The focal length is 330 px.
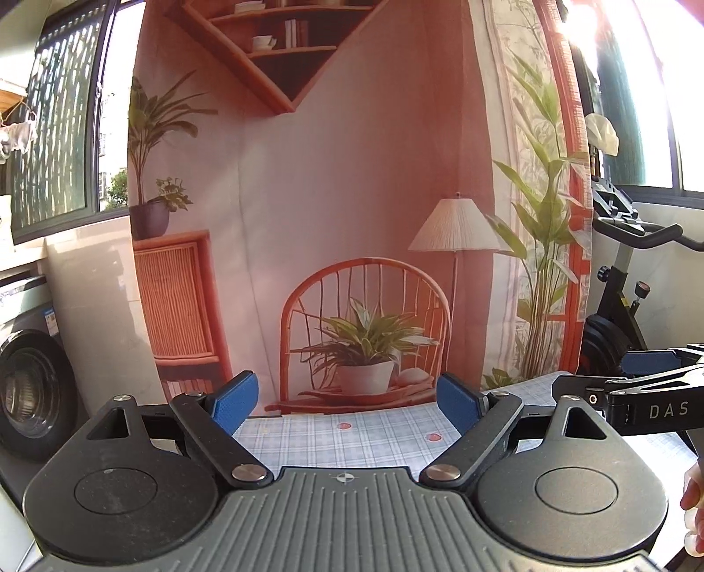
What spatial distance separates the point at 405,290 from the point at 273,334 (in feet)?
1.03

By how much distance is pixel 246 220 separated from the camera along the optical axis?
660mm

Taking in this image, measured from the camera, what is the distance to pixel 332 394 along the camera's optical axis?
788 mm

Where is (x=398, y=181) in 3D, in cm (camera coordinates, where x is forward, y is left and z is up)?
(67.5, -11.5, 25.1)

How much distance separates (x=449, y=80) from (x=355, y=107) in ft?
0.80

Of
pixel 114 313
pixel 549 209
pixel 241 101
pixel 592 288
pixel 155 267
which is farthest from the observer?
pixel 114 313

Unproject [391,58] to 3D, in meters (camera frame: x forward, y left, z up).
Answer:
(0.597, -0.106, 0.541)

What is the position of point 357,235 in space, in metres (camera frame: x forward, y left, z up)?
(0.695, -0.026, 0.132)

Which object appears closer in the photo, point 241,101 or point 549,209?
point 241,101

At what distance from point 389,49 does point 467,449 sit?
800 mm

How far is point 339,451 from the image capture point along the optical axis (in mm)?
560

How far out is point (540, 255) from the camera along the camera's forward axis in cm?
76.5

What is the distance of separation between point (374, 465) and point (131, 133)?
0.87m

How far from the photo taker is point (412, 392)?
2.677ft

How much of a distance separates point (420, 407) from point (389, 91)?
0.70 meters

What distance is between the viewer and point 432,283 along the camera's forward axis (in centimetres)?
74.5

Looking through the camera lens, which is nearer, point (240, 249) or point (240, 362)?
point (240, 249)

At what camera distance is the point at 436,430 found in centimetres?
59.6

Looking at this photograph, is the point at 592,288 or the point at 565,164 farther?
the point at 592,288

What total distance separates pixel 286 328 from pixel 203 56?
0.67m

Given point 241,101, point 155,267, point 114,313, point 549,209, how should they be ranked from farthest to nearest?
1. point 114,313
2. point 549,209
3. point 155,267
4. point 241,101

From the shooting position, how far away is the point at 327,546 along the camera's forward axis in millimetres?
41

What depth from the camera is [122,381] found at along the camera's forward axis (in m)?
1.09
